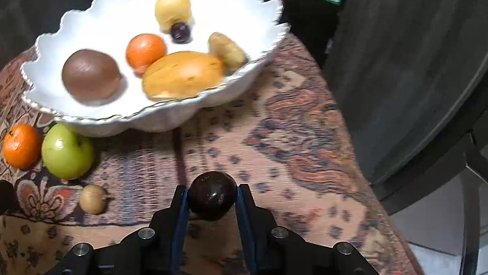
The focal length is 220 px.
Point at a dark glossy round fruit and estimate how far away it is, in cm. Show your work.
Pixel: (213, 189)
Edges: (196, 213), (228, 174)
Apparent size = sqrt((228 - 196)**2 + (213 - 174)**2) = 50 px
True size ~ 2.7 cm
Distance = focal length * true size / apparent size = 220 * 2.7 / 50 = 11.9 cm
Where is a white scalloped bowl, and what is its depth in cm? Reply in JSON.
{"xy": [235, 11], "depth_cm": 24.9}
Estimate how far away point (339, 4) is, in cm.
27.1
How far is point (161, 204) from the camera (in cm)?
15.4
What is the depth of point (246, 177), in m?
0.164
